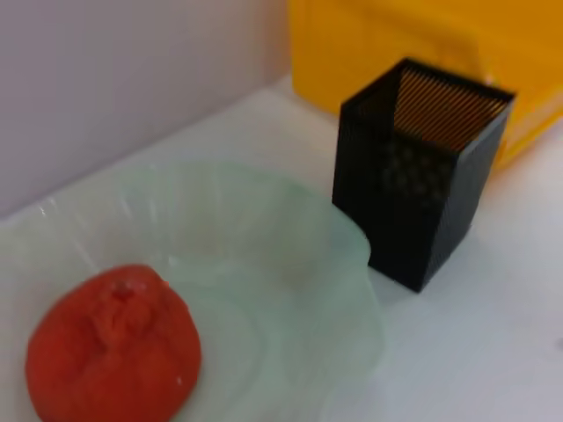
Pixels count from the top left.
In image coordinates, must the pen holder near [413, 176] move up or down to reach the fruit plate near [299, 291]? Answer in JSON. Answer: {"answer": "down"}
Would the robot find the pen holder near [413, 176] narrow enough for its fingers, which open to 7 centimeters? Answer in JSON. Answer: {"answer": false}
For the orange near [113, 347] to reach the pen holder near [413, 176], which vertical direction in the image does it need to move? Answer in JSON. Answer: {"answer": "up"}
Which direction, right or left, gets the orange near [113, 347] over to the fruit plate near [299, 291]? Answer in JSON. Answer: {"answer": "right"}
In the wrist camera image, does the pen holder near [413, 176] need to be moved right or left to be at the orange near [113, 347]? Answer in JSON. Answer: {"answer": "left"}
